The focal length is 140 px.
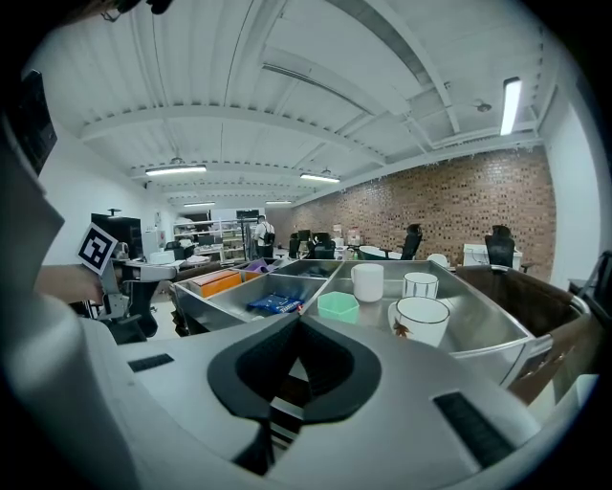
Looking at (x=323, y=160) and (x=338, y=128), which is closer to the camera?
(x=338, y=128)

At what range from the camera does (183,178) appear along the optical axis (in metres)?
3.12

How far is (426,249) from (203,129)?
4.68 metres

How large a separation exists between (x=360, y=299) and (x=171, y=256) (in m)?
3.71

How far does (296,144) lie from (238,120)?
1.36 m

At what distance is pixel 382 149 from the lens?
8.572 feet

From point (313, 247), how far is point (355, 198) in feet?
7.90

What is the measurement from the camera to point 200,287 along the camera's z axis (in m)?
0.37

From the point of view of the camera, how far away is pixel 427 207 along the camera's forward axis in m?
2.40

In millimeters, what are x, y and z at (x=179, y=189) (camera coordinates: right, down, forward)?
(-3656, -1606, 3458)

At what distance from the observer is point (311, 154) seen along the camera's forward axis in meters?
2.90

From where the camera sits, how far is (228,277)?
467 mm

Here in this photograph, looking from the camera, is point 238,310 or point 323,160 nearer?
point 238,310

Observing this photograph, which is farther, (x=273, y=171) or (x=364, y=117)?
(x=273, y=171)

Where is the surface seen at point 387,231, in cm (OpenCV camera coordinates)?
(216.9, -30.3, 329.1)

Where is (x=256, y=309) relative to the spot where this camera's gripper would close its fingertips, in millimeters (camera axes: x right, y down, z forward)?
(-119, 137, 277)

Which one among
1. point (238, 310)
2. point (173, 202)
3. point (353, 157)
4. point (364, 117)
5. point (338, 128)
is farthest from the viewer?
point (173, 202)

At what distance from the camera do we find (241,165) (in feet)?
9.84

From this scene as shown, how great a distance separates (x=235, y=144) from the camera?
225.4 cm

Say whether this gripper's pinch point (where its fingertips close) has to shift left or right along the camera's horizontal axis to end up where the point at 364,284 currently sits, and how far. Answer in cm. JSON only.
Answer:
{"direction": "right", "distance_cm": 18.5}

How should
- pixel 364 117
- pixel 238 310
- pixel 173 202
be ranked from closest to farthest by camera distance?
1. pixel 238 310
2. pixel 364 117
3. pixel 173 202

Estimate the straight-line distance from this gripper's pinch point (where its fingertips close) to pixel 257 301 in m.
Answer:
0.34

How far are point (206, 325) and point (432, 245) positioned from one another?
3.65m

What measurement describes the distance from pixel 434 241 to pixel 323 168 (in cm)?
326.0

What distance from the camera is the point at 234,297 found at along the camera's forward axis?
358mm

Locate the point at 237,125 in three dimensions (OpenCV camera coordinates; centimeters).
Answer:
(-96.8, -180.2, 175.7)

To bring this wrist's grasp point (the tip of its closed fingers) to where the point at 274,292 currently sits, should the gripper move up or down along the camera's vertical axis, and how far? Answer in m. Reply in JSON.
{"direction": "down", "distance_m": 0.107}
